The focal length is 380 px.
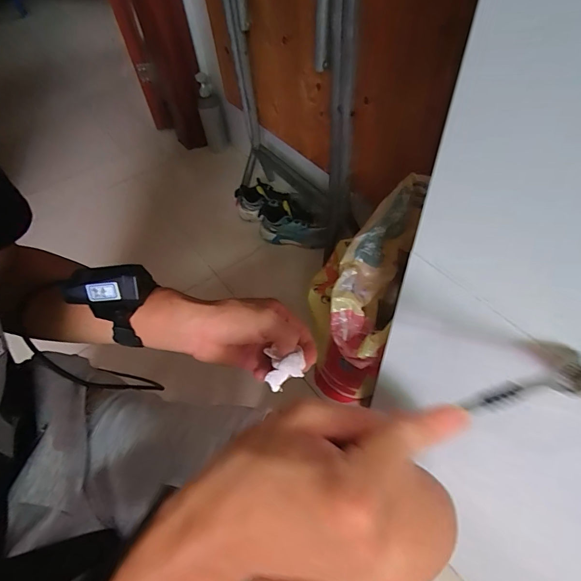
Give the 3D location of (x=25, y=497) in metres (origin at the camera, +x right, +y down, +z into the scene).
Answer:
(-0.212, 0.165, 0.312)

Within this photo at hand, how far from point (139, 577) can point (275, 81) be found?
2.970 feet

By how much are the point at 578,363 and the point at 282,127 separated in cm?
87.3

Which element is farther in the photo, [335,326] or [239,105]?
[239,105]

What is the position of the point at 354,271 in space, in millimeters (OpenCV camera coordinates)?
(92, -28, 557)

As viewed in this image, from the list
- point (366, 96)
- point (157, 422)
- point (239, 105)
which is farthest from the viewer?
point (239, 105)

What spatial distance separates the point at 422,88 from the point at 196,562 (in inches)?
25.59

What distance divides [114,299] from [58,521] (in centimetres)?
19.4

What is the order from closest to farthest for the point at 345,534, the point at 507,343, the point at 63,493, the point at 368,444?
1. the point at 345,534
2. the point at 368,444
3. the point at 507,343
4. the point at 63,493

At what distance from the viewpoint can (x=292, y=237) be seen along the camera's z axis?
42.39 inches

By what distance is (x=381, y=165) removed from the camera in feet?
2.345

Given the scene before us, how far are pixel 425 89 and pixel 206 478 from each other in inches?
24.29

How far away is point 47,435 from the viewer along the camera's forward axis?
0.340 m

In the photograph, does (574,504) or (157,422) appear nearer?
(157,422)

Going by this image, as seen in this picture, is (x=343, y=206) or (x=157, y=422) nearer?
(x=157, y=422)

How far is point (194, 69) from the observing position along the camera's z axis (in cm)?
118.2

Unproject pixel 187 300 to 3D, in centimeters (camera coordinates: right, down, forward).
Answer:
(-9.8, 0.9, 36.3)

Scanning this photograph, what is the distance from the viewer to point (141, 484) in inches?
13.81

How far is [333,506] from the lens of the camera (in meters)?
0.167

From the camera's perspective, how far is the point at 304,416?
0.206 m

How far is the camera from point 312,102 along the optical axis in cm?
79.0

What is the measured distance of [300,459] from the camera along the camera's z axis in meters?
0.183

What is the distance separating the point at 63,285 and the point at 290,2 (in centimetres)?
64.0
